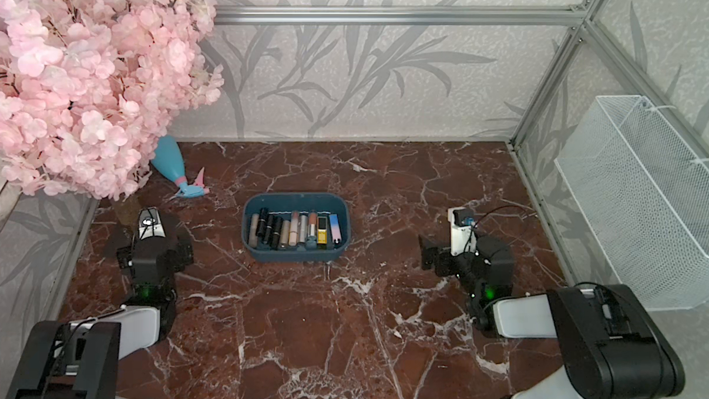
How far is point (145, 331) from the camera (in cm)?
62.4
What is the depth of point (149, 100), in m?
0.637
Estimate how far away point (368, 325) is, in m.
0.897
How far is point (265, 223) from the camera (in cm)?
102.6
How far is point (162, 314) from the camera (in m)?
0.672
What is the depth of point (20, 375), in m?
0.450
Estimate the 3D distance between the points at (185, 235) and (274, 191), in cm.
30.7
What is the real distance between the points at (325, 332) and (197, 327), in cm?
26.4
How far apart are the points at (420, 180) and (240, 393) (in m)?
0.677
